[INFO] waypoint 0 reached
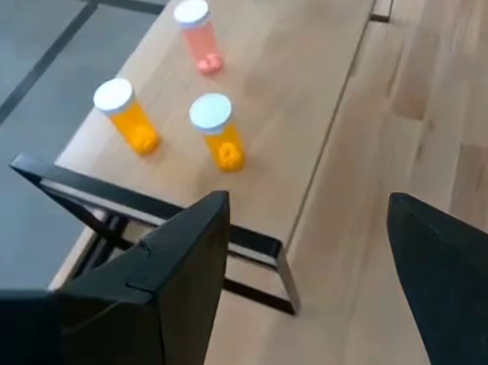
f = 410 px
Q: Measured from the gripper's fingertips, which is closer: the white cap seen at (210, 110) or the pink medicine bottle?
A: The white cap.
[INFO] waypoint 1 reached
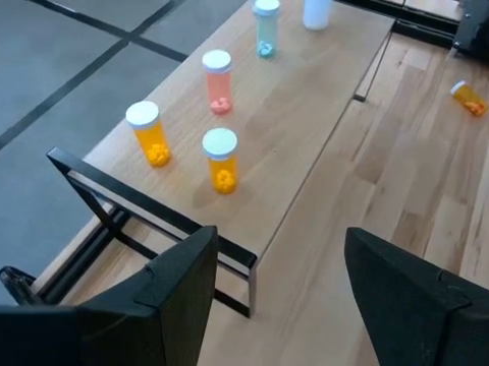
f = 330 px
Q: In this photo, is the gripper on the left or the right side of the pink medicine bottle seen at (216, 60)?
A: Right.
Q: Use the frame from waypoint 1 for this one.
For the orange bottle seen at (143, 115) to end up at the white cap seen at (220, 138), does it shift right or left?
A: Right.
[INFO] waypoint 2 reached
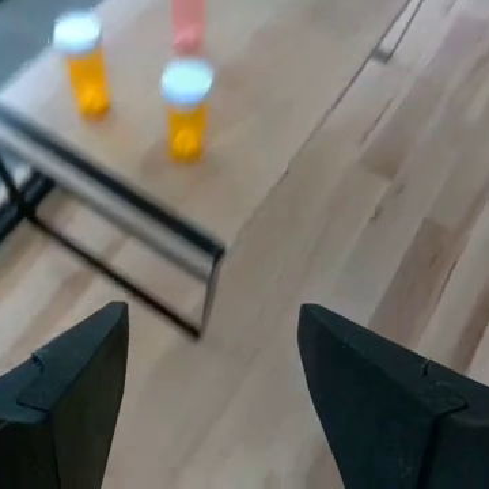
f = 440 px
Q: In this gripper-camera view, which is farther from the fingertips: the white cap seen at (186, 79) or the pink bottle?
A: The pink bottle.
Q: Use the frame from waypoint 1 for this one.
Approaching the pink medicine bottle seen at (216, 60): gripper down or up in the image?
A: Up.
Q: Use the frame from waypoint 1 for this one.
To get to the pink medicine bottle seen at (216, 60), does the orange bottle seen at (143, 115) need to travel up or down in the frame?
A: Up.
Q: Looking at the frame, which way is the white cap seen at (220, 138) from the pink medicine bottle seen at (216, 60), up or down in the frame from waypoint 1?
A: Down.
